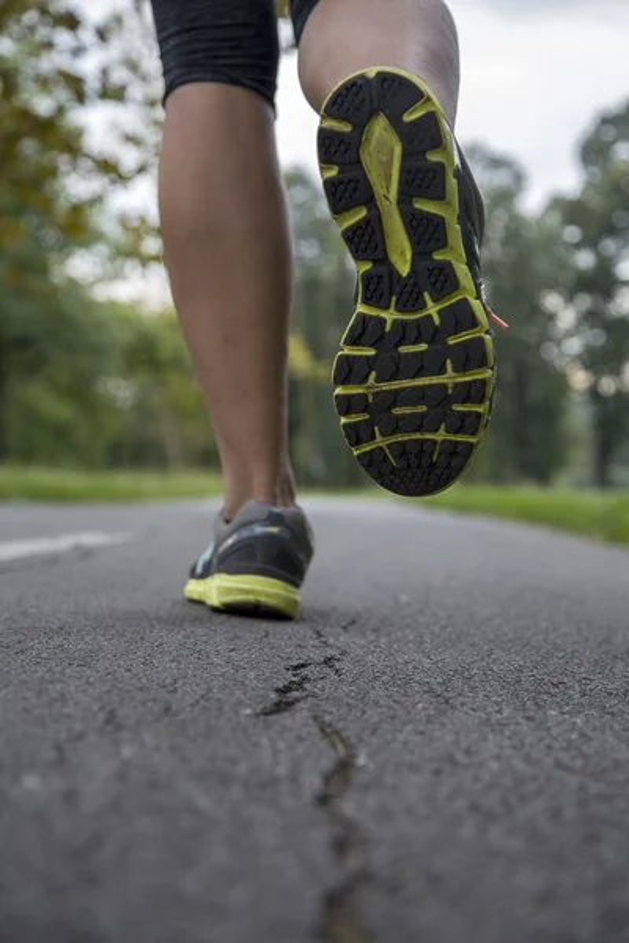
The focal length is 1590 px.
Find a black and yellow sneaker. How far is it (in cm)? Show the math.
Location: (408, 285)
Edge pixels: (386, 68), (430, 492)
Size in the image = sqrt((430 - 386)**2 + (492 - 68)**2) = 426 px
True size ~ 27.0 cm
Distance = focal length * true size / size in the image = 1590 * 27.0 / 426 = 100.8 cm
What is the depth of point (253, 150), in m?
1.19
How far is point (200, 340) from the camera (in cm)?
119.4
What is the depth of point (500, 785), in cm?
75.6
